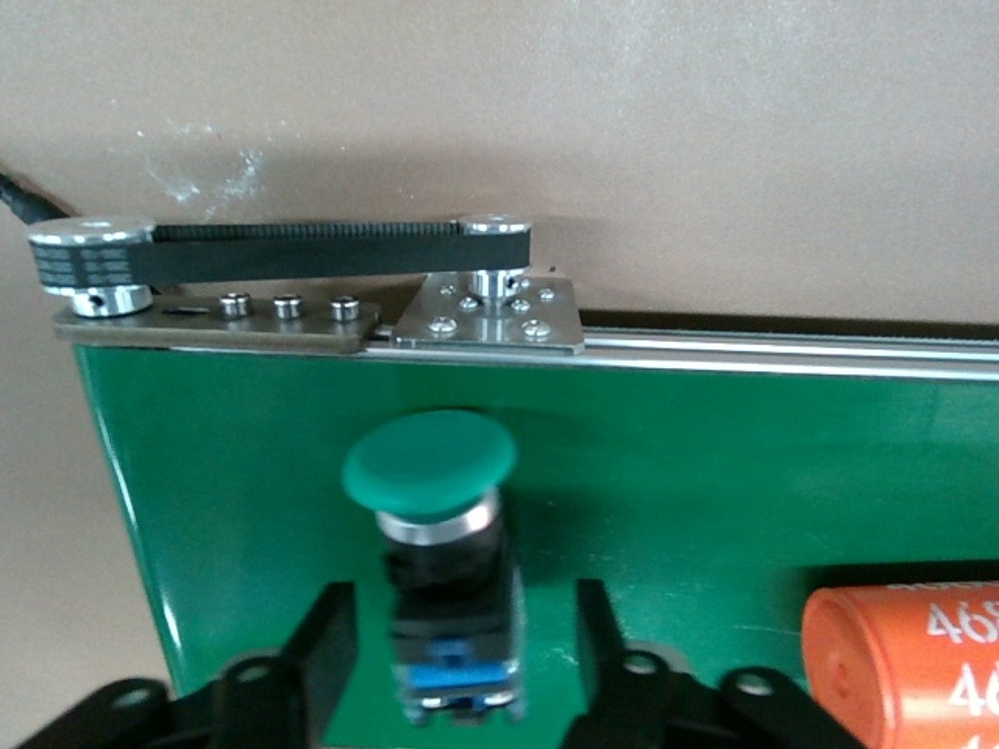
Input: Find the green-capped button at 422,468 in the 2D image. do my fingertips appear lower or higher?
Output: The fingertips are lower in the 2D image.
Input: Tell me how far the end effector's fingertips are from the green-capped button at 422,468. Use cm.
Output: About 4.7 cm straight-line.
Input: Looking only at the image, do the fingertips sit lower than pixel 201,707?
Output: No.
